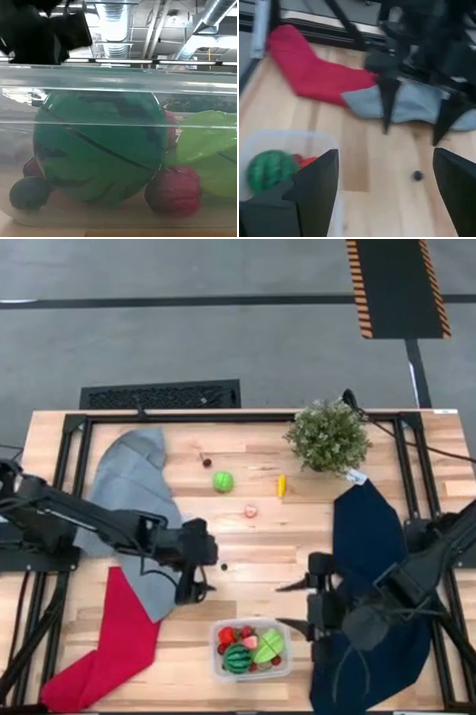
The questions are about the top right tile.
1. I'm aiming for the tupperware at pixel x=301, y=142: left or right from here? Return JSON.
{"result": "left"}
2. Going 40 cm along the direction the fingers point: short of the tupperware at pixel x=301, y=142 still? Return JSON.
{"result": false}
